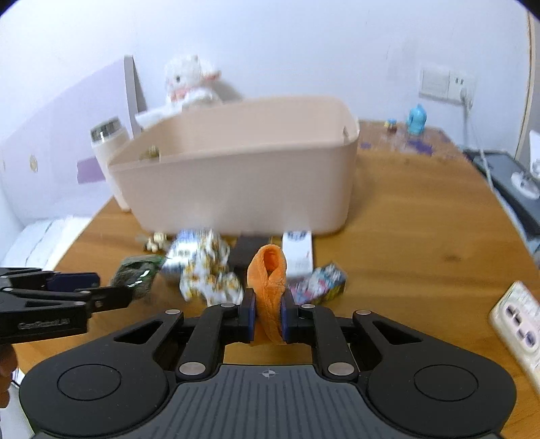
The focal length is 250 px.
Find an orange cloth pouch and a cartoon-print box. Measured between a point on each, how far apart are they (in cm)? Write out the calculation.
Orange cloth pouch: at (268, 283), depth ≈ 12.7 cm
Cartoon-print box: at (319, 282), depth ≈ 21.1 cm
Difference across the image ≈ 4.7 cm
Depth difference = 21.1 − 12.7 = 8.4 cm
Distance = √(difference across the image² + depth difference²) = √(4.7² + 8.4²) = 9.6 cm
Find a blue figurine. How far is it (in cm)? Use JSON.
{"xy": [416, 118], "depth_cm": 44.9}
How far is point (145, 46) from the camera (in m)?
0.498
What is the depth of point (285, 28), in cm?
43.8
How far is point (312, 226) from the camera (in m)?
0.263
